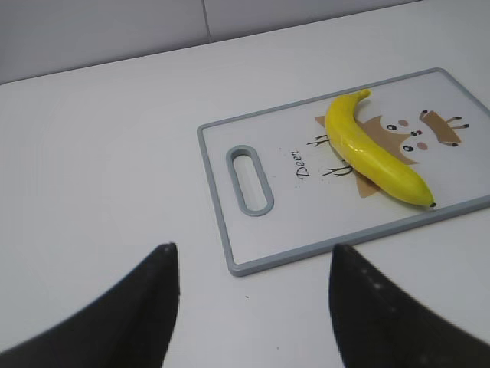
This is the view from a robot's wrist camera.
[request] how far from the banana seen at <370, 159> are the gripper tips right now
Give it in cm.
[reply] approx. 32.2 centimeters
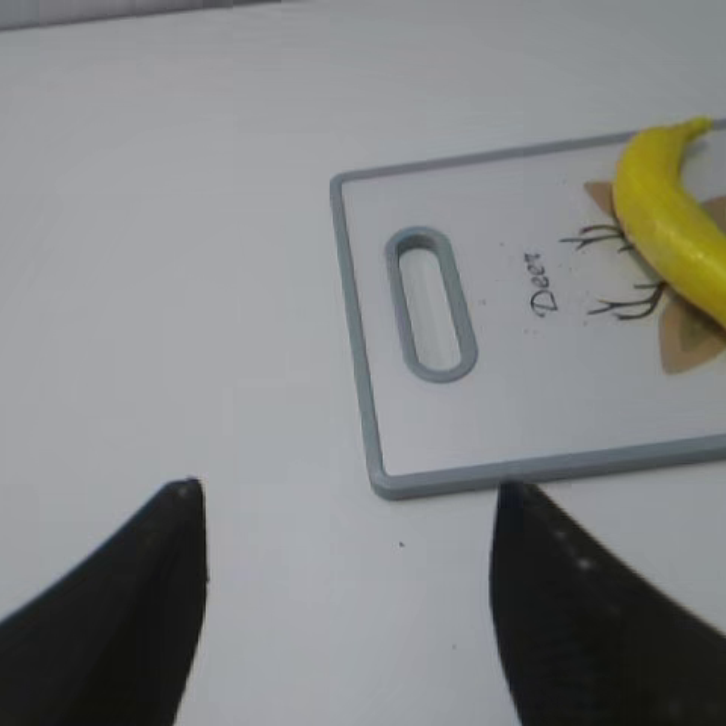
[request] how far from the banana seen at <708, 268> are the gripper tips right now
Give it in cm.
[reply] approx. 33.2 centimeters
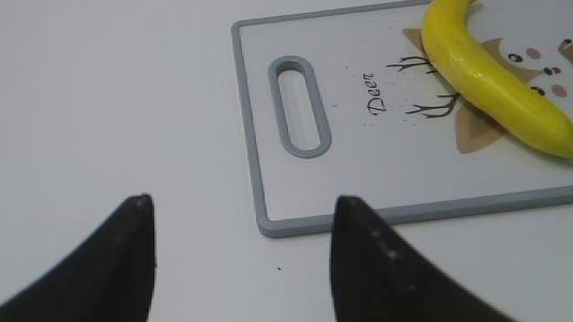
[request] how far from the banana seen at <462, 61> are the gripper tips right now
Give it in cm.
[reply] approx. 35.7 centimeters
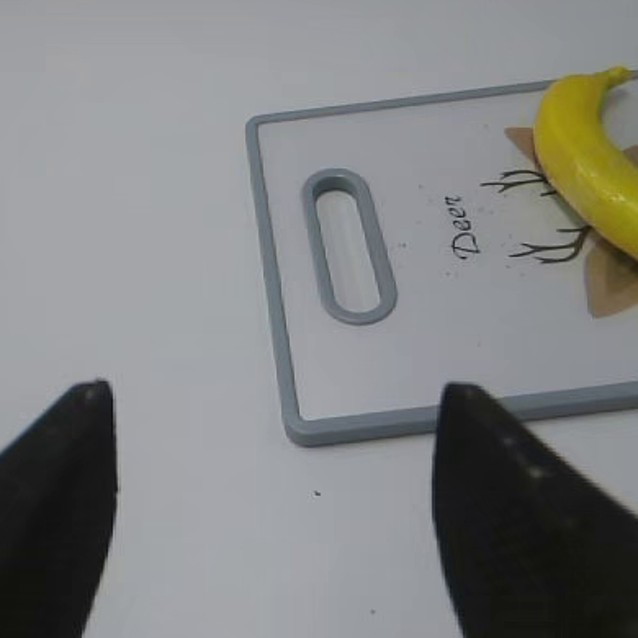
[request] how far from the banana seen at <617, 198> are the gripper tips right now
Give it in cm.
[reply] approx. 34.7 centimeters
